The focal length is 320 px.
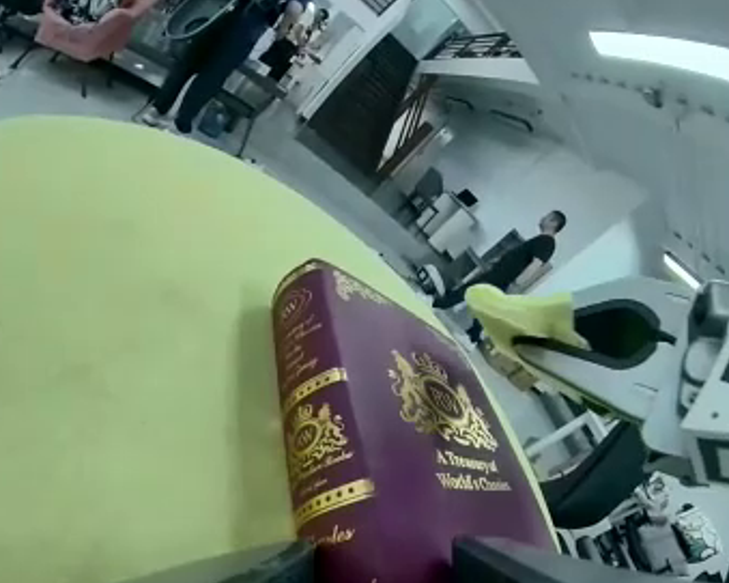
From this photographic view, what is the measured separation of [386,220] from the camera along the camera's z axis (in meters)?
3.842

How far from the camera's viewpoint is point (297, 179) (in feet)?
10.972

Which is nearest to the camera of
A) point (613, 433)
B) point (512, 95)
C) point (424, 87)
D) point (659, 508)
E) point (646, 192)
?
point (613, 433)

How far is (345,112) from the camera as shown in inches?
192.38

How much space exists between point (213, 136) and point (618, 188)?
13.614 ft

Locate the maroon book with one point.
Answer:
[388, 461]

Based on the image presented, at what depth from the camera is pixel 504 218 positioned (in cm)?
431.9

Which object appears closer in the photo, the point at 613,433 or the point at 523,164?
the point at 613,433

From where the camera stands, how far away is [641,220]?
3.107 metres

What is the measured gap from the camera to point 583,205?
350.2cm

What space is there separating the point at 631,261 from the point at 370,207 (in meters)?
3.256

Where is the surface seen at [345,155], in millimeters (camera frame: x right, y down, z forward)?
(-297, -2089, 5031)

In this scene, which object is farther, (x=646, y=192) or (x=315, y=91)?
(x=315, y=91)

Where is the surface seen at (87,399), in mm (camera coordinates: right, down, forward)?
(-94, 30, 86)

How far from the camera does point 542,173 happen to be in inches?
163.38

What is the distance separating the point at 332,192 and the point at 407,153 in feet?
6.994

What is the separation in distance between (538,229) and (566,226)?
35.4 cm

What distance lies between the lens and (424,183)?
14.657 ft
